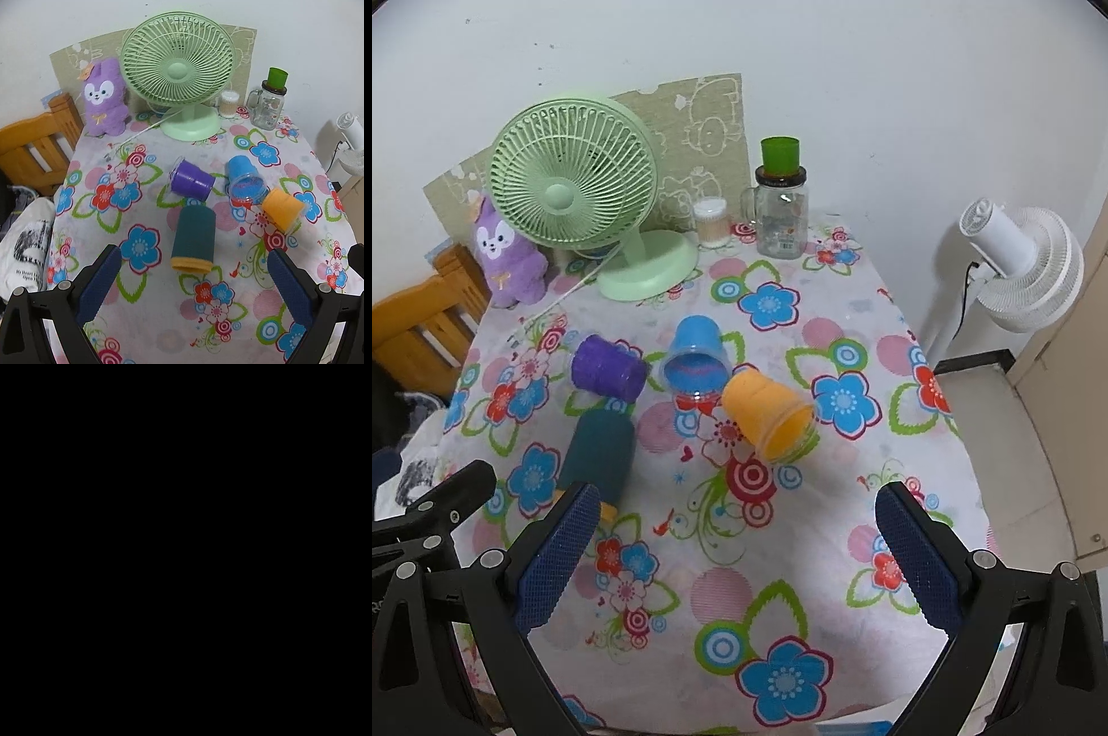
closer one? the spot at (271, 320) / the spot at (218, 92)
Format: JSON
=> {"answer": "spot at (271, 320)"}
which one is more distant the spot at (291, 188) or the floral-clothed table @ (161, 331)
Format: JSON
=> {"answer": "spot at (291, 188)"}
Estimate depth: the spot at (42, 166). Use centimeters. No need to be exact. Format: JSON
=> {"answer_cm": 68}
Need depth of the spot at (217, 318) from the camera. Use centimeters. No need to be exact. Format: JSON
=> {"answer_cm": 24}
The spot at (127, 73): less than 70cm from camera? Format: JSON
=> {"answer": true}
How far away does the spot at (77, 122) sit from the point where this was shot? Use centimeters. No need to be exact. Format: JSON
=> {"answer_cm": 53}
